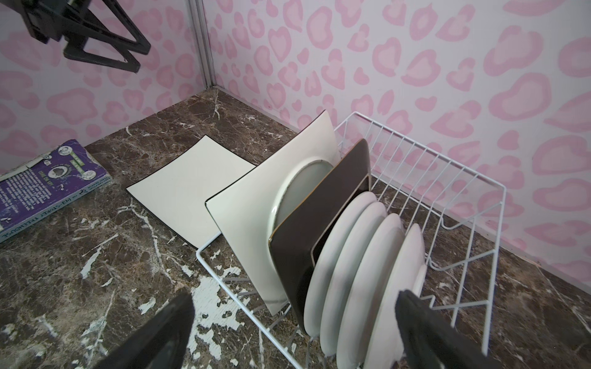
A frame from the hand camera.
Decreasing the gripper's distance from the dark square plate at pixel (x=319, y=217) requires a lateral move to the right.
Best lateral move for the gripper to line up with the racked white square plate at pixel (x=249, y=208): left.
